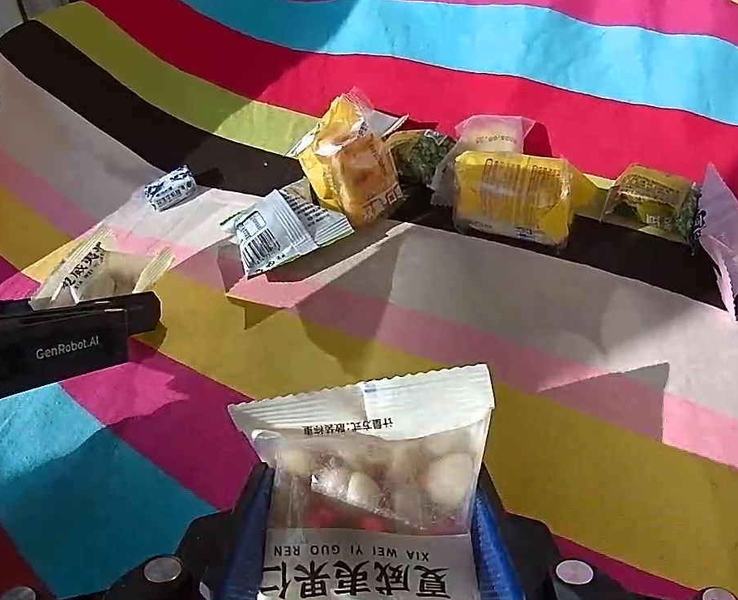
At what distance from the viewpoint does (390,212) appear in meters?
0.27

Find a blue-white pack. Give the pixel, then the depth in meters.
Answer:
[168,187], 0.334 meters

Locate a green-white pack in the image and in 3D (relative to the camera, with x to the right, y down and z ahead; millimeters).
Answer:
[279, 231], at (-44, -34, 243)

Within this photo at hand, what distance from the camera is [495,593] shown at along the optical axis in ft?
0.26

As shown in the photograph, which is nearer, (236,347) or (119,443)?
(119,443)

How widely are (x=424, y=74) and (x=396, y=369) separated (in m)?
0.26

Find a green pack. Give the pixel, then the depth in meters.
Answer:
(648, 199), 0.221 meters

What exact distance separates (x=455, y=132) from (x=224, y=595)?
0.32 meters

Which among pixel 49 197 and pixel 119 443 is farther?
pixel 49 197

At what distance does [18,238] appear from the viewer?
32.5cm

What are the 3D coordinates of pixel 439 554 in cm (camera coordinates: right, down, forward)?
(1.6, 5.6, 10.0)

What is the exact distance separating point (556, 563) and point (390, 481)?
0.145ft

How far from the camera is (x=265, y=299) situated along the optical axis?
23.2 cm

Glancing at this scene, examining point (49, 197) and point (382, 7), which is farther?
point (382, 7)

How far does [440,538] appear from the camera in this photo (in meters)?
0.10

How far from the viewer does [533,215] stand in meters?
0.22

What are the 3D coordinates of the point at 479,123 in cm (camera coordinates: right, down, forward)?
(6.9, -11.2, 29.7)

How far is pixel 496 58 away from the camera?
1.065 feet

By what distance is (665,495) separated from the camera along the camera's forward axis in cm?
12.7

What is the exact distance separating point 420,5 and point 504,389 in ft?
1.09
